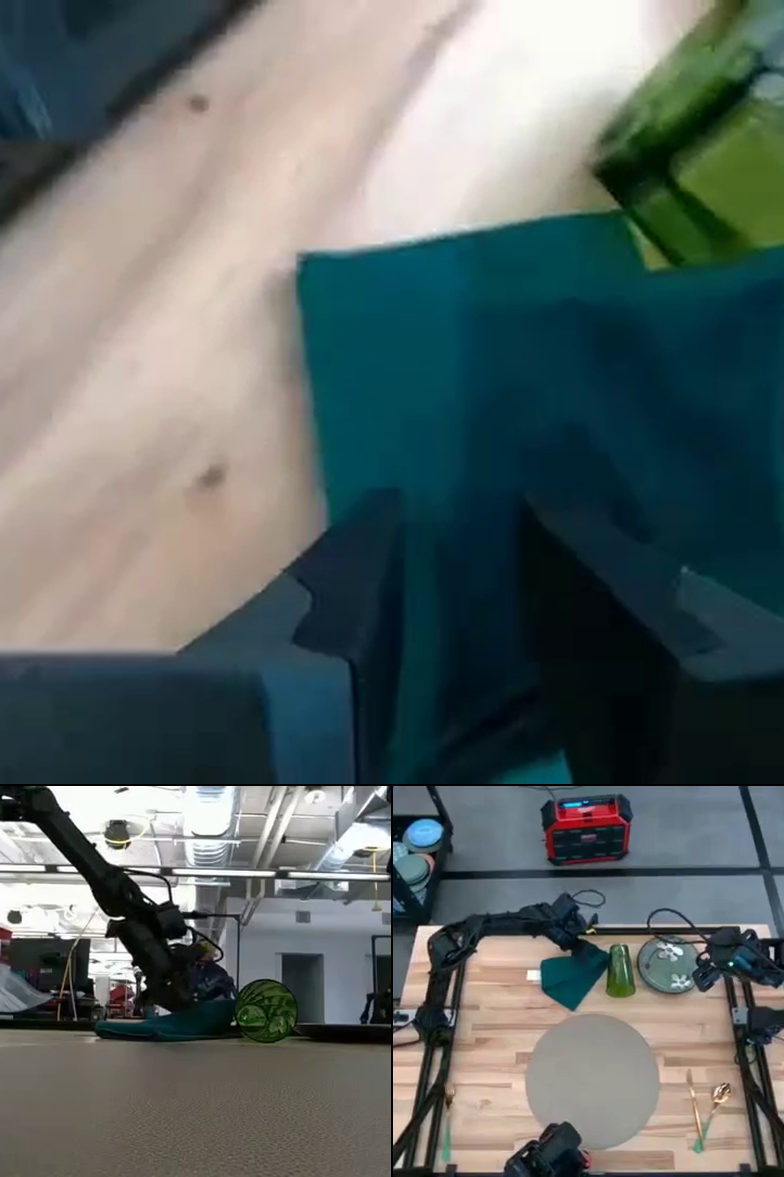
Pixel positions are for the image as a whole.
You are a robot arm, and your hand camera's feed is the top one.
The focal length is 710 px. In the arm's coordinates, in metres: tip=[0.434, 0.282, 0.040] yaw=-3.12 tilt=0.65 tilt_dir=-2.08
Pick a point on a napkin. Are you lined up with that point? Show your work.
Napkin: at (578, 436)
Going straight down, the gripper lands at: (444, 523)
Error right in the picture ≈ 0.022 m
Error up in the picture ≈ 0.015 m
Picture right, in the arm's axes = (cos(yaw), sin(yaw)) = (cos(-3.12), sin(-3.12)) = (-1.000, -0.022)
Picture up, in the arm's axes = (-sin(yaw), cos(yaw)) = (0.022, -1.000)
Move = error right × picture right + error up × picture up = 0.022 × (-1.000, -0.022) + 0.015 × (0.022, -1.000) = (-0.022, -0.015) m
New position = tip + move = (0.434, 0.282) + (-0.022, -0.015) = (0.412, 0.267) m
Length of the move = √((-0.022)² + (-0.015)²) = 0.027 m
Lined up (within 0.02 m)? 0.027 ≥ 0.02, so no
